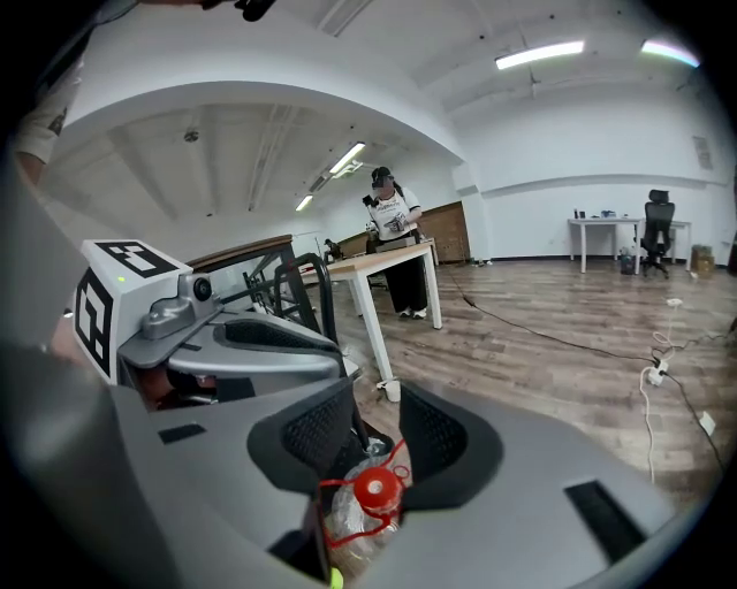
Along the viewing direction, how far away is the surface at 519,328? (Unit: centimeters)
111.6 cm

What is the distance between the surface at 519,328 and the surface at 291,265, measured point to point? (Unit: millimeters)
1593 mm

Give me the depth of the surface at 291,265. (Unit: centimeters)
50.8 cm

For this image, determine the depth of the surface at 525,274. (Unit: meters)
2.142 m

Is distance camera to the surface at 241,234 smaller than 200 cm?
no

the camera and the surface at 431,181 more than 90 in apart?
yes

